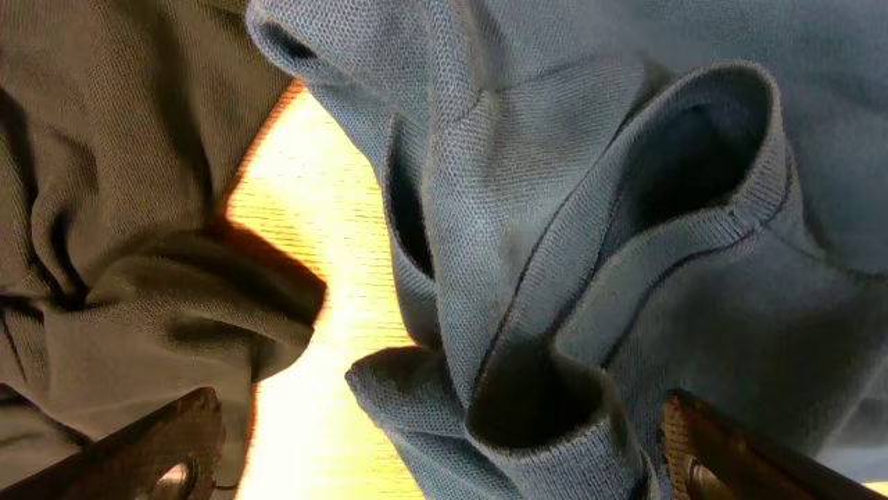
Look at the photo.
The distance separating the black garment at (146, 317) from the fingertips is 4.1 in.
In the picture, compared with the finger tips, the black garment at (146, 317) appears higher.
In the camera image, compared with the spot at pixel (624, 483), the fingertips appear higher.
